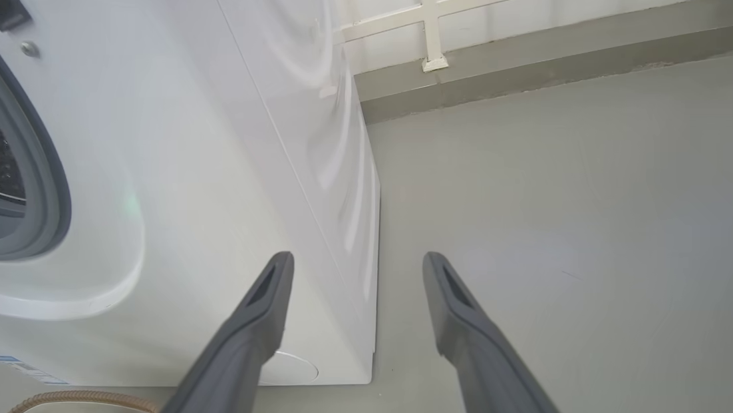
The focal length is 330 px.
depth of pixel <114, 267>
Roughly 276 mm from the viewpoint.
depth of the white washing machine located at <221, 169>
Roughly 179 mm from the viewpoint.
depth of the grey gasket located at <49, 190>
Roughly 218 mm from the viewpoint.
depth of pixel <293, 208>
Roughly 225 mm from the viewpoint.
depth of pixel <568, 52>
Roughly 817 mm from the viewpoint.
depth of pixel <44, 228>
Roughly 248 mm from the viewpoint.
